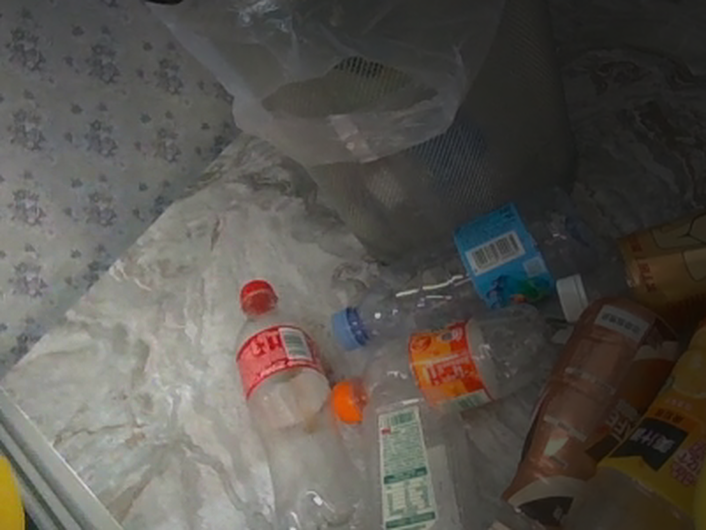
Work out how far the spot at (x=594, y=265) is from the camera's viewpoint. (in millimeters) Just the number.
458

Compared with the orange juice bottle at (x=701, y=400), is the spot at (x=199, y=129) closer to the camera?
no

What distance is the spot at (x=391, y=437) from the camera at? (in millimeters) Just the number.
422

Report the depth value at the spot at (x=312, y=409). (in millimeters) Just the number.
497

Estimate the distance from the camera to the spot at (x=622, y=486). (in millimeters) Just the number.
349

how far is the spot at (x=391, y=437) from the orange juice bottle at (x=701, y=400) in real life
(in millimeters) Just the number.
172

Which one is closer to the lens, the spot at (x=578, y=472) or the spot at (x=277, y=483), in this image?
spot at (x=578, y=472)

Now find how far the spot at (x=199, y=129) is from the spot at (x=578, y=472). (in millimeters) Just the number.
672

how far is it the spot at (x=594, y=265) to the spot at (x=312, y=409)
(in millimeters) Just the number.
219

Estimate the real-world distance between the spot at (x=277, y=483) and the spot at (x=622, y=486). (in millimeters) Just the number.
251

